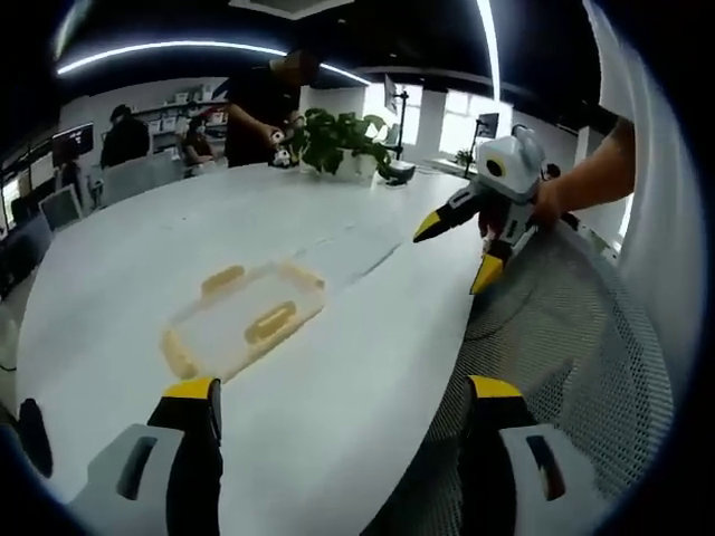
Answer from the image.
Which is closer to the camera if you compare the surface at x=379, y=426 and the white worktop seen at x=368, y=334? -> The surface at x=379, y=426.
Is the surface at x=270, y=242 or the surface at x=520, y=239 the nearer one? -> The surface at x=520, y=239.
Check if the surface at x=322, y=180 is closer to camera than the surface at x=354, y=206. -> No.
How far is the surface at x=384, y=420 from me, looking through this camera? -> Approximately 0.158 metres.
